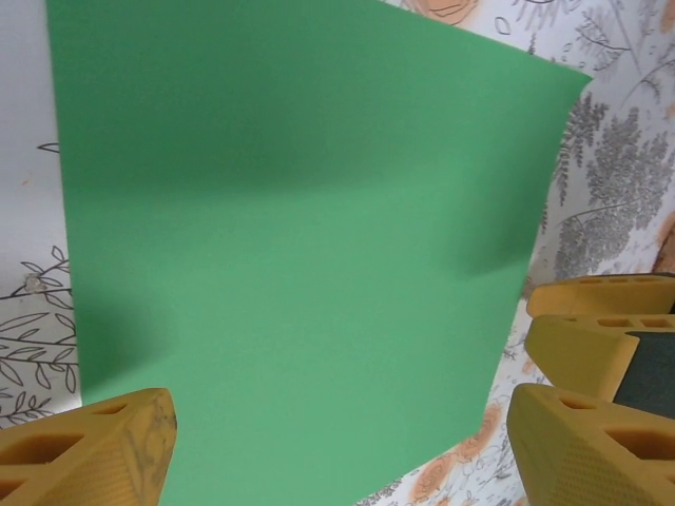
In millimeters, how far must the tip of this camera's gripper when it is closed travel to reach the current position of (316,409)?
61

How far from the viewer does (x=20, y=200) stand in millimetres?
79

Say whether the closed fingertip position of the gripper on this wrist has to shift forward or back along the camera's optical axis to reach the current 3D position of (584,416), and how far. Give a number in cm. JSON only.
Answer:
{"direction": "back", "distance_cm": 2.1}

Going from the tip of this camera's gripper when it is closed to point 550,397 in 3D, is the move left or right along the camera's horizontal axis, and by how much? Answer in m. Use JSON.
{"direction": "right", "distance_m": 0.041}

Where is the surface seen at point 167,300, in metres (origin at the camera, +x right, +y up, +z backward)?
(-0.041, -0.012, -0.103)

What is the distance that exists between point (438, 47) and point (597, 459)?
11.6cm

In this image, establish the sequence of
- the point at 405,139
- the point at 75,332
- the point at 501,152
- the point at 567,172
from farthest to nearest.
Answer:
1. the point at 567,172
2. the point at 501,152
3. the point at 405,139
4. the point at 75,332

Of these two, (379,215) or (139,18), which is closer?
(139,18)

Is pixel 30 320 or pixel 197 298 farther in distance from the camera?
pixel 197 298

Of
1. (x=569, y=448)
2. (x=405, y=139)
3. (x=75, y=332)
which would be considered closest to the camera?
(x=569, y=448)

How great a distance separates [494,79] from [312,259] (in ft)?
0.308

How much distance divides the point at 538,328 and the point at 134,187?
0.489 ft

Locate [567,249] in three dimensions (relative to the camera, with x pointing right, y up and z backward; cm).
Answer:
(13.2, 0.2, -23.2)

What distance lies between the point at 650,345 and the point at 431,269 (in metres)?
0.073

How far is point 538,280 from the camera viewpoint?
22.4 centimetres

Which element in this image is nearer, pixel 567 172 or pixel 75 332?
pixel 75 332

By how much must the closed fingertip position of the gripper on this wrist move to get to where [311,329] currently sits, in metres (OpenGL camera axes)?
(-0.009, 0.010, -0.042)

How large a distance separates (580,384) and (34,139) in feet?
0.557

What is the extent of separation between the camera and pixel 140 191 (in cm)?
9.1

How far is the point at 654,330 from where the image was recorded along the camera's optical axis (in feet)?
0.446

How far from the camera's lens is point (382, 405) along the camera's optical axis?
0.572 ft

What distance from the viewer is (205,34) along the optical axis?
0.290 ft

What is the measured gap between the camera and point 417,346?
0.575ft

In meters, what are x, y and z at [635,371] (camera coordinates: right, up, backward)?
(0.096, -0.038, -0.131)

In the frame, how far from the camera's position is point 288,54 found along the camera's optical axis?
0.101 metres

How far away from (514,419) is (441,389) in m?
0.112

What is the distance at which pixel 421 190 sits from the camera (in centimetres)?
14.5
